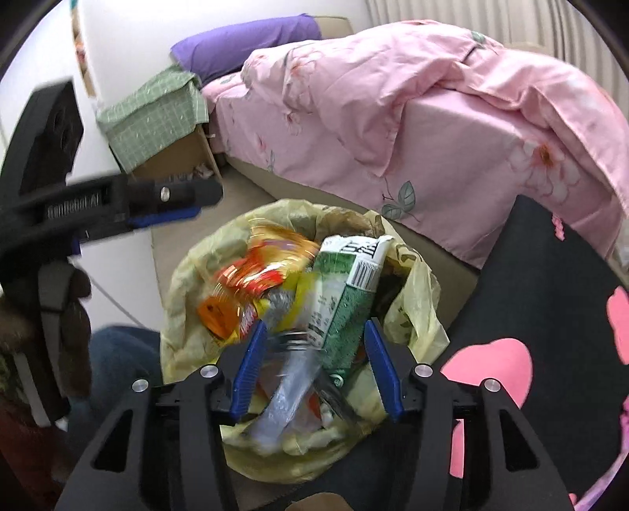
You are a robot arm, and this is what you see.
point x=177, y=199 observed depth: 11.4 cm
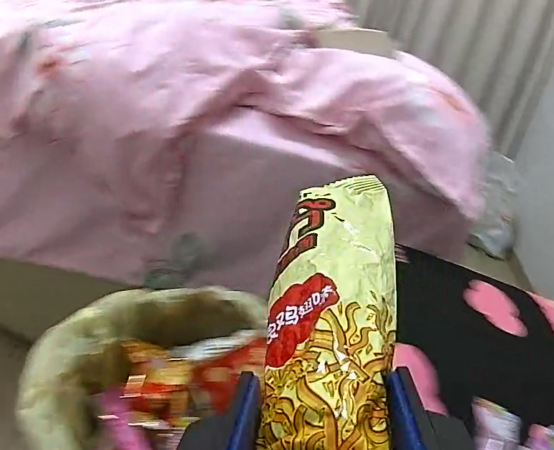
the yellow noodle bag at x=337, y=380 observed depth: 10.2 cm
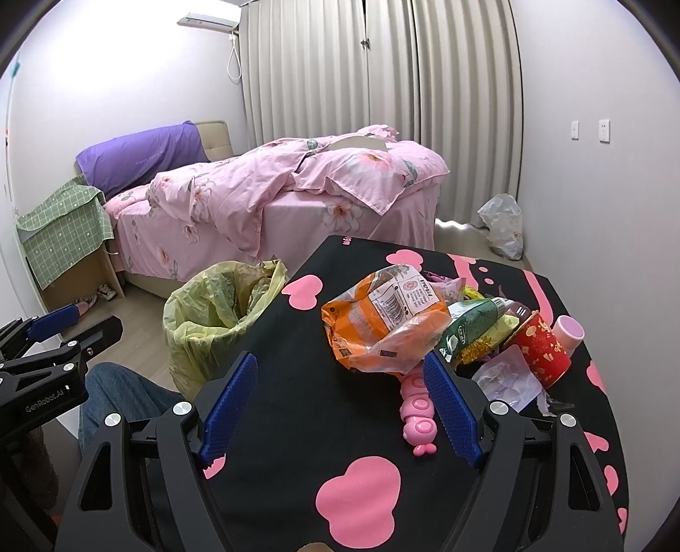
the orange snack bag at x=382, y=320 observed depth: 27.4 cm
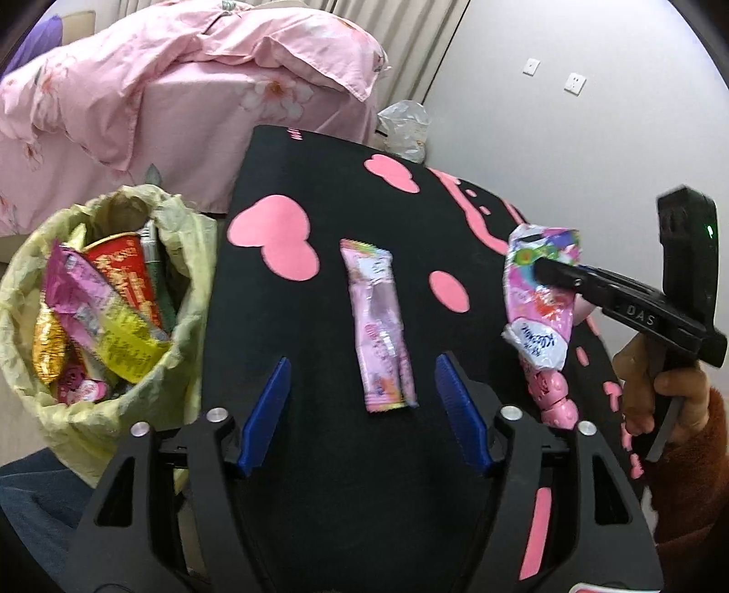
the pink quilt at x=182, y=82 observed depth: 26.7 cm
